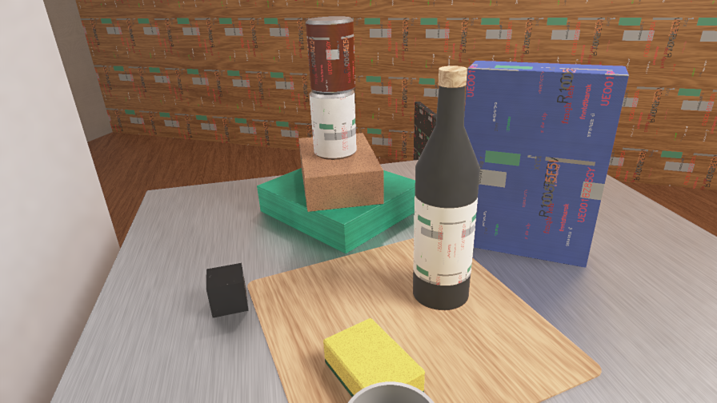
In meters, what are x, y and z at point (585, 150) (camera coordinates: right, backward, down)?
(0.298, -0.615, -0.067)

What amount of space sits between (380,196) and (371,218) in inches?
1.55

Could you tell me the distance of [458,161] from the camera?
0.52 meters

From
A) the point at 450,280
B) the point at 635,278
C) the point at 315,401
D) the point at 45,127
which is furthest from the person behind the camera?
the point at 45,127

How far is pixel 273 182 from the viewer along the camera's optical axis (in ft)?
2.83

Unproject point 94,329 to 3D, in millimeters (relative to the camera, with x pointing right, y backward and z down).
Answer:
(-340, -603, 164)

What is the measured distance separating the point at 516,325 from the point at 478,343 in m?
0.06

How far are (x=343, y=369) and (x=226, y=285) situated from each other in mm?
201

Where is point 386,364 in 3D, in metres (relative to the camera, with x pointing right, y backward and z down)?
(0.029, -0.484, 0.168)

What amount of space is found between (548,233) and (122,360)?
1.930ft

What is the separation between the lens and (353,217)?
0.73m

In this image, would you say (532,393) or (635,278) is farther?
(635,278)

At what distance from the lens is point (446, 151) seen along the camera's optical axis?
0.52 m

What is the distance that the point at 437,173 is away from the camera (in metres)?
0.53

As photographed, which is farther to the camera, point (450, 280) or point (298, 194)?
point (298, 194)

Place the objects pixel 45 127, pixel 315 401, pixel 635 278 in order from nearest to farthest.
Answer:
1. pixel 315 401
2. pixel 635 278
3. pixel 45 127

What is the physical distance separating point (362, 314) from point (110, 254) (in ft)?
2.10

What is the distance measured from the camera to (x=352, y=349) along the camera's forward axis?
504 mm

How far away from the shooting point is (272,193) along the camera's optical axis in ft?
2.71

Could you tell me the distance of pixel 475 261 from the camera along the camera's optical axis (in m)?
0.70

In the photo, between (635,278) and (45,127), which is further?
(45,127)

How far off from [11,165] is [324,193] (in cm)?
43.8

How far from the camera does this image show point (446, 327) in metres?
0.58
